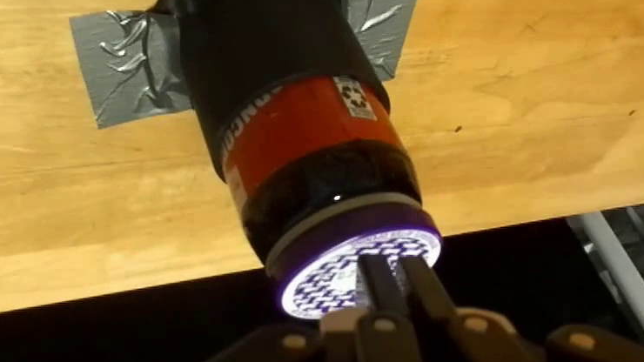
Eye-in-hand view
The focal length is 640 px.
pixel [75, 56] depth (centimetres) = 27.7
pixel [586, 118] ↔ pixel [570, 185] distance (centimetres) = 10.6
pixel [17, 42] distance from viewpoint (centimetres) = 26.1
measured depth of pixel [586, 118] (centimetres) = 49.1
